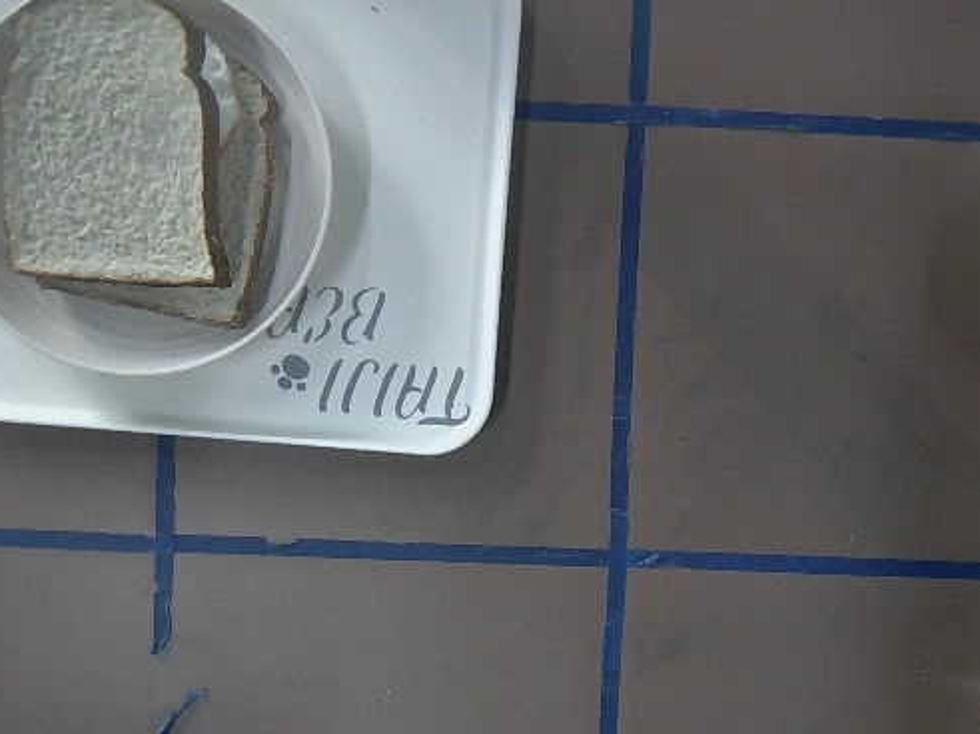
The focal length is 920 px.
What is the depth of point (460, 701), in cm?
50.5
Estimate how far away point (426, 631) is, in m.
0.503
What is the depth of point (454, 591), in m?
0.502
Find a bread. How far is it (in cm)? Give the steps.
Position in the image: (108, 98)
Edge pixels: (7, 140), (217, 135)
Apparent span = √((217 - 7)² + (140 - 135)²) = 210 px
Real span ≈ 9.7 cm
Depth = focal length · real span / apparent span = 920 · 9.7 / 210 = 42.5 cm
